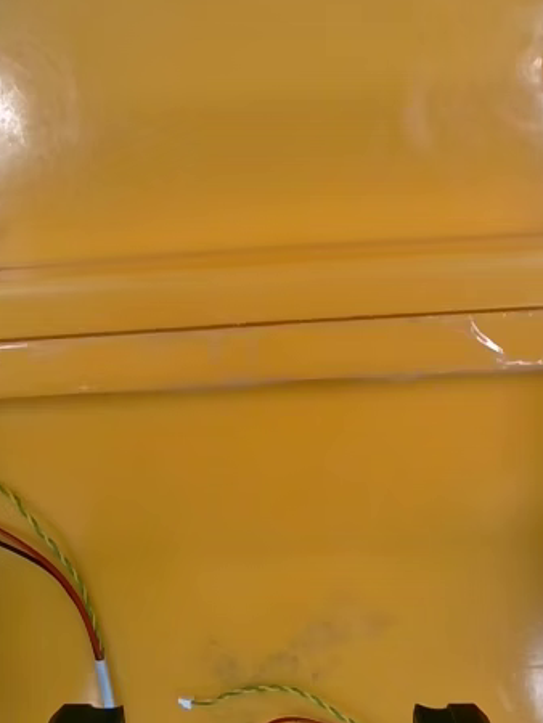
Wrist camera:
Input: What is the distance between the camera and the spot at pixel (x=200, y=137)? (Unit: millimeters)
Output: 223
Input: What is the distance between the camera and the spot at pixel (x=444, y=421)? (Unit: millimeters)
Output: 237
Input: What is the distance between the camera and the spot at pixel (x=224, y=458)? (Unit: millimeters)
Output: 240
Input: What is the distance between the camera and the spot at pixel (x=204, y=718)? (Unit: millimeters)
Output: 258
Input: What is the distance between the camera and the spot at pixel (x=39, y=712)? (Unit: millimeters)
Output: 259
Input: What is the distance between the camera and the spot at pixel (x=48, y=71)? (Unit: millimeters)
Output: 220
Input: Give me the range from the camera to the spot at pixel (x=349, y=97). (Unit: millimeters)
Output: 220
